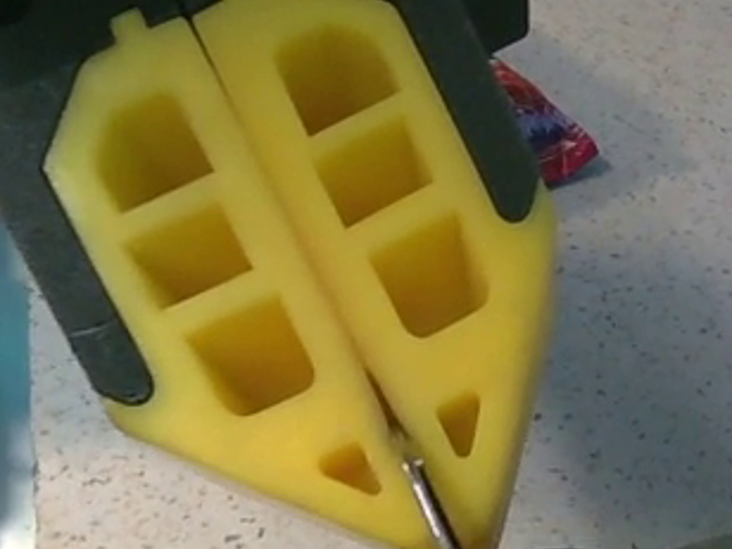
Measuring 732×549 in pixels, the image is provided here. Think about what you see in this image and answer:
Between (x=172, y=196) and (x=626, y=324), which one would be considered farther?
(x=626, y=324)

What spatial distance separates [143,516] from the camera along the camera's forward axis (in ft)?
1.102

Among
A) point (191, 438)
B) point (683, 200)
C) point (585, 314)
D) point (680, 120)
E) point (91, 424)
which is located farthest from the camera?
point (680, 120)

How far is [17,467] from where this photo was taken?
35.7 centimetres

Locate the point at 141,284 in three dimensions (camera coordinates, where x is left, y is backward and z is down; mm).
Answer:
(22, -95, 1)

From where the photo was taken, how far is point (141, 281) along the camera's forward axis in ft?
0.311

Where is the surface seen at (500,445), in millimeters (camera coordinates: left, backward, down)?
(-14, -93, 17)

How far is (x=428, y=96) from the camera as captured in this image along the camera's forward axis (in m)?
0.096

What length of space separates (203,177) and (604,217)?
0.354 m

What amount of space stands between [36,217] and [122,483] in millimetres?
269

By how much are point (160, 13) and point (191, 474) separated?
271mm

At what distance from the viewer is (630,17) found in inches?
21.45

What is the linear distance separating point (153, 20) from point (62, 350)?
314mm

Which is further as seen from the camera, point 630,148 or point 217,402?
point 630,148

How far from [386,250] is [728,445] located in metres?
0.292

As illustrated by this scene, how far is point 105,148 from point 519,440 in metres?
0.052

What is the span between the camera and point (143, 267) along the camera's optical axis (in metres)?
0.097

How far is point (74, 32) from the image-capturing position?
0.328 feet

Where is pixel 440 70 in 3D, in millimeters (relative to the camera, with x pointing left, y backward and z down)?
(-8, -96, -21)

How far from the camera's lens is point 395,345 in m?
0.094

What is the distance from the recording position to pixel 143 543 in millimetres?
329

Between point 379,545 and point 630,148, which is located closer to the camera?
point 379,545

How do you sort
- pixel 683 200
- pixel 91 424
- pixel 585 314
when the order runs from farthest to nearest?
pixel 683 200
pixel 585 314
pixel 91 424
